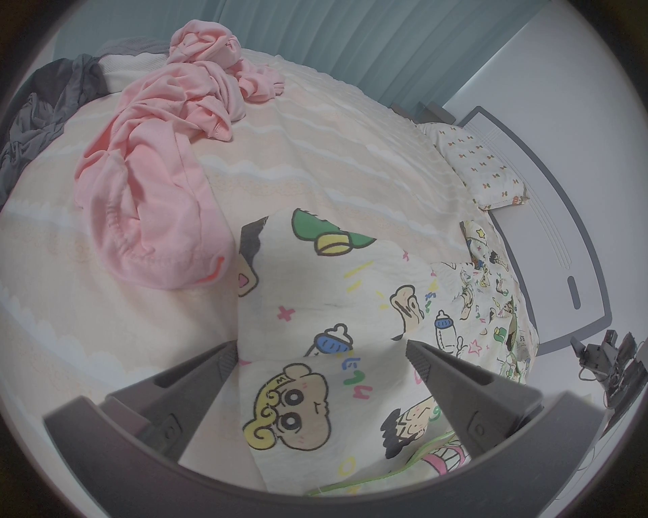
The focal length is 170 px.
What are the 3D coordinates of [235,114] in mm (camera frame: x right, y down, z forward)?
(-94, -156, 142)

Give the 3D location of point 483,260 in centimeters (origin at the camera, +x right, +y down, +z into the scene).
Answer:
(29.2, 0.2, 25.0)

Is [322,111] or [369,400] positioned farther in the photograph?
[322,111]

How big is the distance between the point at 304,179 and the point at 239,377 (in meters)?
0.149

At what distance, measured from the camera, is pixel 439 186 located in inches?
14.48

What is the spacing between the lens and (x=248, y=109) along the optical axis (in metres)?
0.171

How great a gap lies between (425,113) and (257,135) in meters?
1.574

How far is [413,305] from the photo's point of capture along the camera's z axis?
0.368 ft

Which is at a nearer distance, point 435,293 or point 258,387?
point 258,387

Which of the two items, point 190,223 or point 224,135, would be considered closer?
point 190,223

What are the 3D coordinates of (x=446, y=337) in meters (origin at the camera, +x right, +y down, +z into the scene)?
(0.109, 0.070, 0.128)

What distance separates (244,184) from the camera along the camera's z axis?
0.391 feet

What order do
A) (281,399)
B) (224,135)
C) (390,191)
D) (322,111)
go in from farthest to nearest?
(322,111)
(390,191)
(224,135)
(281,399)

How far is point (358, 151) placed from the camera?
0.228 m

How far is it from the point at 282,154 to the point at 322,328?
15.5cm

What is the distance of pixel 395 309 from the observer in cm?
10.0

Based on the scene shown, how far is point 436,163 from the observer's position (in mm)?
516

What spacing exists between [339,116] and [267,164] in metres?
0.217

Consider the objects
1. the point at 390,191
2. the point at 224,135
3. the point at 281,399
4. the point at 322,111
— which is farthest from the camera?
the point at 322,111

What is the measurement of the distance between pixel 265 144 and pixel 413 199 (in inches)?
8.15

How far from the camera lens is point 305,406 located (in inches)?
2.69

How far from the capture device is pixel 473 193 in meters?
0.591

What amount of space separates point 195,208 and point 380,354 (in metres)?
0.135
